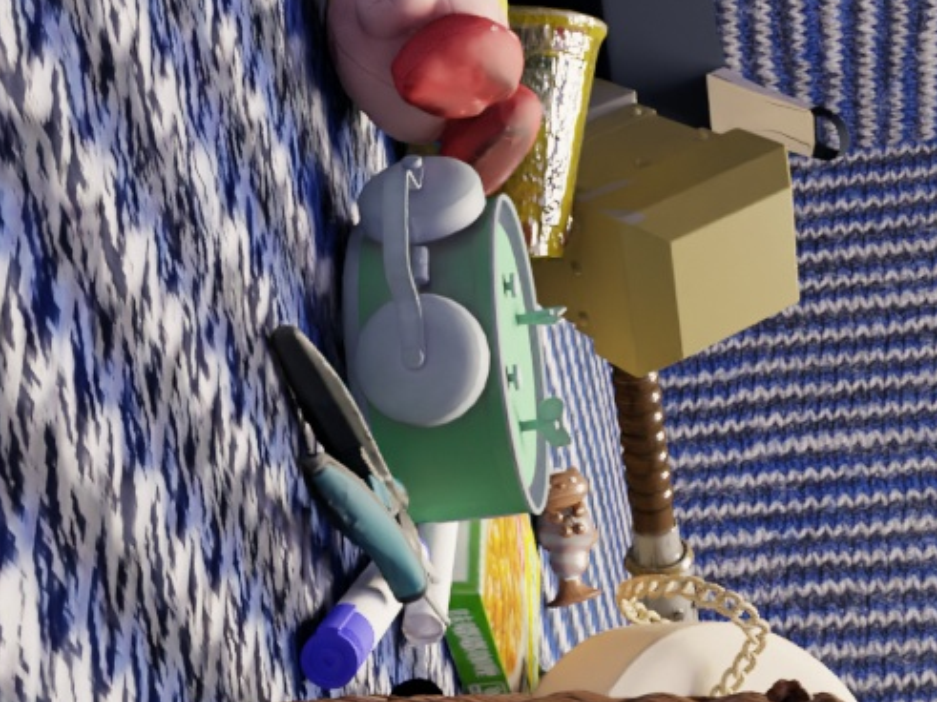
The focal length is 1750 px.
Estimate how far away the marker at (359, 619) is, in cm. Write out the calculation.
Edges: (386, 580), (312, 684)
Physical size across the view: about 4.4 cm
Apparent size = sqrt((386 - 312)^2 + (684 - 580)^2) = 128 px
Depth = focal length * physical size / apparent size = 1750 * 4.4 / 128 = 60.2 cm
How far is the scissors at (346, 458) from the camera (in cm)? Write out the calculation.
Edges: (276, 325), (439, 627)
Physical size across the view: about 11.2 cm
Apparent size = sqrt((439 - 276)^2 + (627 - 325)^2) = 343 px
Depth = focal length * physical size / apparent size = 1750 * 11.2 / 343 = 57.1 cm
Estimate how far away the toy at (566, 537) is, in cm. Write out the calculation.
Edges: (558, 470), (578, 603)
Physical size across the view: about 9.0 cm
Apparent size = sqrt((578 - 558)^2 + (603 - 470)^2) = 134 px
Depth = focal length * physical size / apparent size = 1750 * 9.0 / 134 = 117.5 cm
